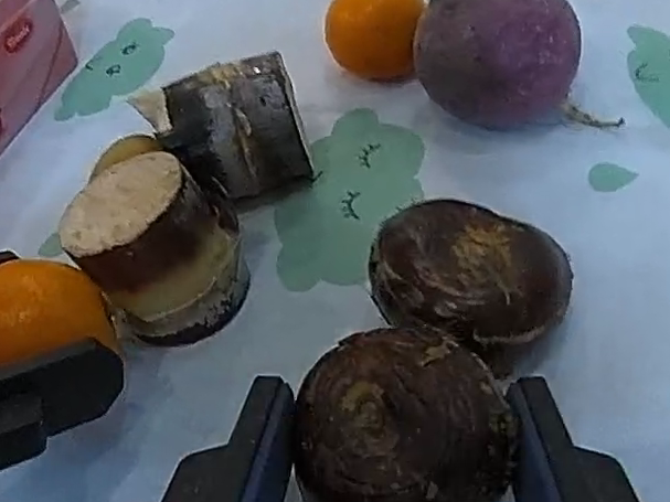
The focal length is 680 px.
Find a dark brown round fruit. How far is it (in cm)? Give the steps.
Location: (401, 419)
Endpoints: (300, 487), (496, 389)
Apparent span = √((496 - 300)² + (487 - 389)²) = 219 px
True span ≈ 3.7 cm
Depth = focal length × true span / apparent span = 680 × 3.7 / 219 = 11.5 cm
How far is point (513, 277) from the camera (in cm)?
13.3
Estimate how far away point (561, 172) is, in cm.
18.7
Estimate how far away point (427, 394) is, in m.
0.107
